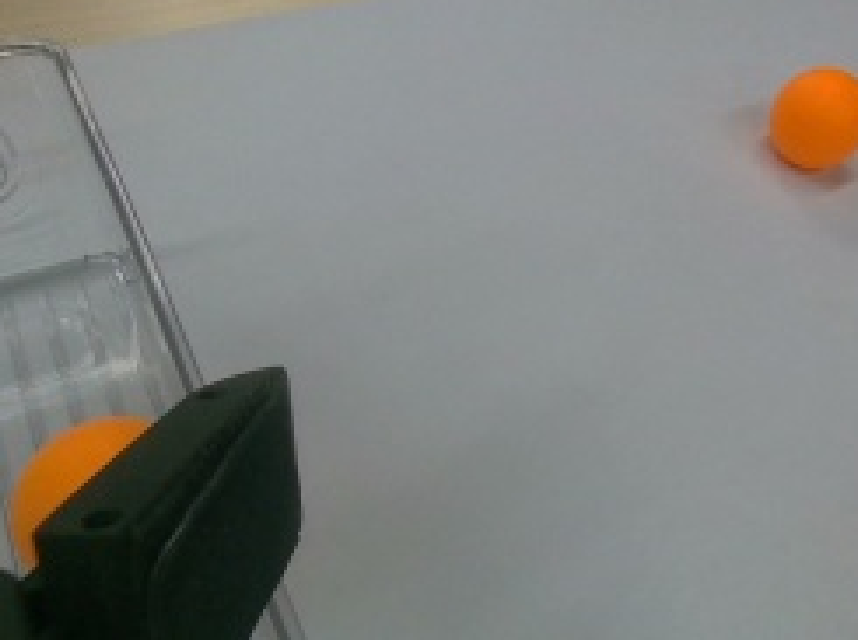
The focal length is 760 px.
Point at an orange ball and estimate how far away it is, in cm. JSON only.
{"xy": [824, 106], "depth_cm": 29.8}
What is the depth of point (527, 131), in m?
0.312
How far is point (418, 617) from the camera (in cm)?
18.9
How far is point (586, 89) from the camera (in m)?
0.336
